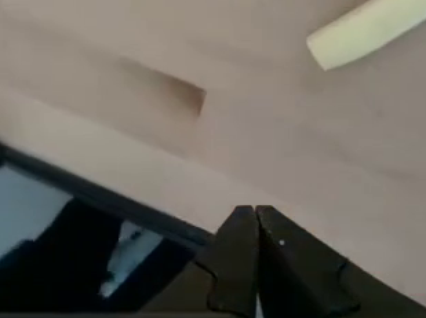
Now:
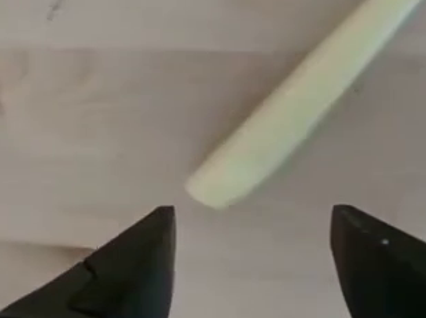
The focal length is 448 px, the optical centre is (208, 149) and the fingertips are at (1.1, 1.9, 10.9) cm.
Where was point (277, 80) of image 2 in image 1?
out of view
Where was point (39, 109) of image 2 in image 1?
out of view
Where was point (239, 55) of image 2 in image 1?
out of view
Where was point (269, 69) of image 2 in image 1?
out of view
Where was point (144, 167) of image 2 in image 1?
[273, 18]
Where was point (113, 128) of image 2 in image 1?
out of view
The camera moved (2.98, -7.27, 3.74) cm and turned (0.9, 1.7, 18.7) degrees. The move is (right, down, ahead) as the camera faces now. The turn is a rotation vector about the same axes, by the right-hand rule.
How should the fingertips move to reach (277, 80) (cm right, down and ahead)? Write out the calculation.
In image 1: out of view, so can't triangulate
Depth by eye ≈ 15.4 cm
Right of the camera = (x - centre x) · depth / focal length = (277 - 208) · 15.4 / 448 = 2.4 cm
Down from the camera = (y - centre y) · depth / focal length = (80 - 149) · 15.4 / 448 = -2.4 cm
From the fingertips = (right, down, depth) - fingertips = (2.4, -2.4, 15.4) - (1.1, 1.9, 10.9) = (1.3, -4.3, 4.5) cm
Would the fingertips close on that exact spot? no
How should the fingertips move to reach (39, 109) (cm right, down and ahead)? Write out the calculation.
In image 1: out of view, so can't triangulate
Depth by eye ≈ 17.4 cm
Right of the camera = (x - centre x) · depth / focal length = (39 - 208) · 17.4 / 448 = -6.6 cm
Down from the camera = (y - centre y) · depth / focal length = (109 - 149) · 17.4 / 448 = -1.6 cm
From the fingertips = (right, down, depth) - fingertips = (-6.6, -1.6, 17.4) - (1.1, 1.9, 10.9) = (-7.7, -3.5, 6.5) cm
Would the fingertips close on that exact spot? no
